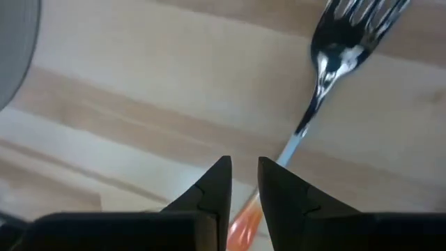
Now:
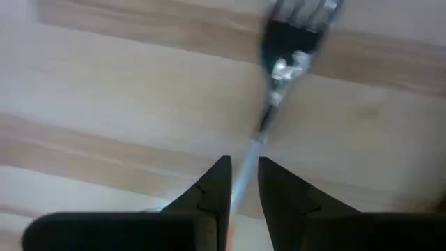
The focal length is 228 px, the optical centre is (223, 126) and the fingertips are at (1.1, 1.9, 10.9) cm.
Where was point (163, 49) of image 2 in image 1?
[221, 21]
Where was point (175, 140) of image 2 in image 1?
[220, 114]
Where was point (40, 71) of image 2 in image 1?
[98, 38]
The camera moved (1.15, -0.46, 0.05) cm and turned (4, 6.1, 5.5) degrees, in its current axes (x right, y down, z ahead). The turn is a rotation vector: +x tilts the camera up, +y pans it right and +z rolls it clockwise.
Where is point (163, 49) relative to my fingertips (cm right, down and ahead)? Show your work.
In image 1: (221, 21)
Lens distortion: small
Without the rotation = (221, 21) rotated by (-4, -6.1, -5.5) degrees = (188, 41)
Parallax in x = 188 - 163 = 25 px
Pixels from centre = 188 - 223 = -35 px
Depth = (focal length × move right - pixels from centre × move ahead) / parallax = (228 × 1.15 - (-35) × 0.05) / 25 = (262.2 - (-1.75)) / 25 = 263.95 / 25 = 10.6 cm
Right of the camera = (x - centre x) × depth / focal length = (163 - 223) × 10.6 / 228 = -2.8 cm
Down from the camera = (y - centre y) × depth / focal length = (49 - 126) × 10.6 / 228 = -3.6 cm
Offset = (right, down, depth) - fingertips = (-2.8, -3.6, 10.6) - (1.1, 1.9, 10.9) = (-3.9, -5.5, -0.3) cm
Between the fingers? no
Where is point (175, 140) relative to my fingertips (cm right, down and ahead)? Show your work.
In image 1: (220, 114)
Lens distortion: small
Without the rotation = (220, 114) rotated by (-4, -6.1, -5.5) degrees = (195, 131)
Parallax in x = 195 - 175 = 20 px
Pixels from centre = 195 - 223 = -28 px
Depth = (focal length × move right - pixels from centre × move ahead) / parallax = (228 × 1.15 - (-28) × 0.05) / 20 = (262.2 - (-1.4)) / 20 = 263.6 / 20 = 13.2 cm
Right of the camera = (x - centre x) × depth / focal length = (175 - 223) × 13.2 / 228 = -2.8 cm
Down from the camera = (y - centre y) × depth / focal length = (140 - 126) × 13.2 / 228 = 0.8 cm
Offset = (right, down, depth) - fingertips = (-2.8, 0.8, 13.2) - (1.1, 1.9, 10.9) = (-3.9, -1.1, 2.3) cm
Between the fingers? no
